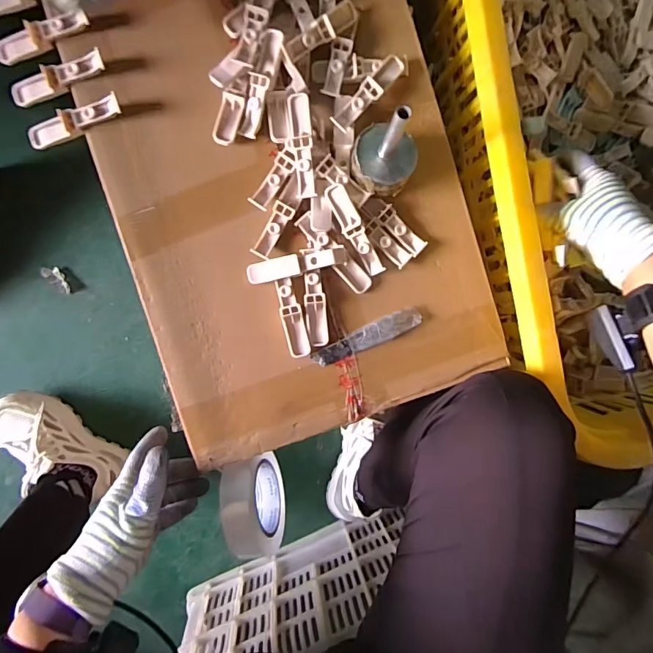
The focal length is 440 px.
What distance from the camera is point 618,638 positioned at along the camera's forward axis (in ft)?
2.06

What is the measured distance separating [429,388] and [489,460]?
0.368 ft

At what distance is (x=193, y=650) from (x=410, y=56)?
2.725 feet

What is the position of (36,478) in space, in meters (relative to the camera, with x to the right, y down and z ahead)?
(-0.419, 0.219, 0.633)

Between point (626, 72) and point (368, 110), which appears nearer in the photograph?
point (368, 110)

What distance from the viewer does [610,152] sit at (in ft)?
1.96

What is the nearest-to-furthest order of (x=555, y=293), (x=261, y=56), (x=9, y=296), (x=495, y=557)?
(x=495, y=557) < (x=261, y=56) < (x=555, y=293) < (x=9, y=296)

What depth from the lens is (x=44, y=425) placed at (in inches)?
26.64

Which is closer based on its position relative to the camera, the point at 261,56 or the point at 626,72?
the point at 261,56

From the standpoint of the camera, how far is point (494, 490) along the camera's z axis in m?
0.37

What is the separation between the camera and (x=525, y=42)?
546mm

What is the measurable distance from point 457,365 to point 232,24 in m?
0.42

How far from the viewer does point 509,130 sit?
16.11 inches

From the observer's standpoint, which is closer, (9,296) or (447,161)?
(447,161)

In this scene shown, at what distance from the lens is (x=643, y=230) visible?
0.39m

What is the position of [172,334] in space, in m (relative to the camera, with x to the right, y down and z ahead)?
(-0.156, 0.009, 0.445)

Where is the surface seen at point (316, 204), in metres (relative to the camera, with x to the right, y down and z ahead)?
(-0.010, -0.123, 0.440)

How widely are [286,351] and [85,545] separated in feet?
0.80

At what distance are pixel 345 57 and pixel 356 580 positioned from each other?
2.215 ft

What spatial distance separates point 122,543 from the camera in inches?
14.67

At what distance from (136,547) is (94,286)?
0.50 m

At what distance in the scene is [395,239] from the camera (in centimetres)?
45.6

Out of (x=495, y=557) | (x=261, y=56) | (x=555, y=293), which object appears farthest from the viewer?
(x=555, y=293)
